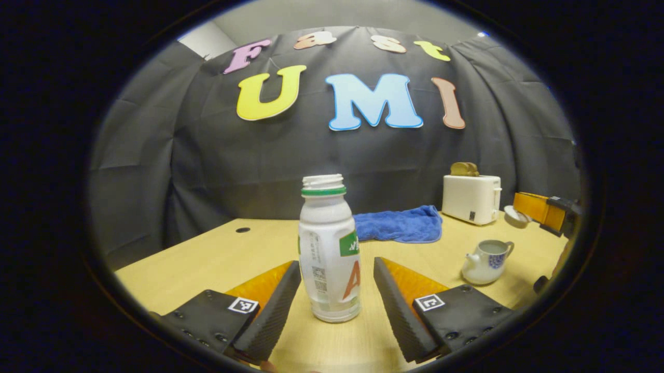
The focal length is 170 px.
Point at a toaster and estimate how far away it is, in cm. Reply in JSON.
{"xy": [472, 198], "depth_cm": 38.1}
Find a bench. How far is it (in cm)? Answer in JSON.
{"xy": [207, 254], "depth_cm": 32.2}
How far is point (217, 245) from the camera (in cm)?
38.3
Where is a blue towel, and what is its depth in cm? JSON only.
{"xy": [400, 224], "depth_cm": 43.6}
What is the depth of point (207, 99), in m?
0.583
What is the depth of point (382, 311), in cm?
16.0
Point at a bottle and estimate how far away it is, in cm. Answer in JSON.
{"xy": [329, 249], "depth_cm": 13.0}
